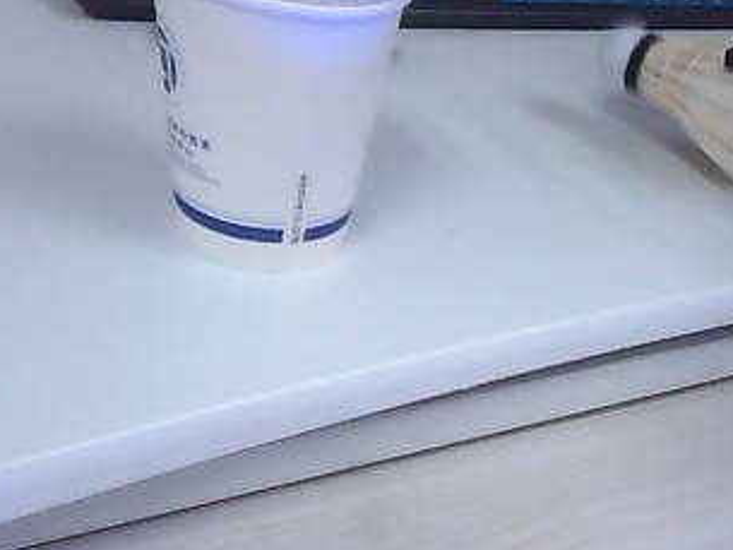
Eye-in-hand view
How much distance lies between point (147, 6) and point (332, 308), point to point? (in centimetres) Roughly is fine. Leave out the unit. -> 23
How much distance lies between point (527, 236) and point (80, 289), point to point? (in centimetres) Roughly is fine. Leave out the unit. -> 15
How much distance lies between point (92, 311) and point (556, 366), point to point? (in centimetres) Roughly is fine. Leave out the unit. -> 15
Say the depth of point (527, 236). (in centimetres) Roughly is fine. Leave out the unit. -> 39
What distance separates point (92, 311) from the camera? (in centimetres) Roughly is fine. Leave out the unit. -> 31
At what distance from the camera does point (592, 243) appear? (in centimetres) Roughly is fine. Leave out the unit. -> 39
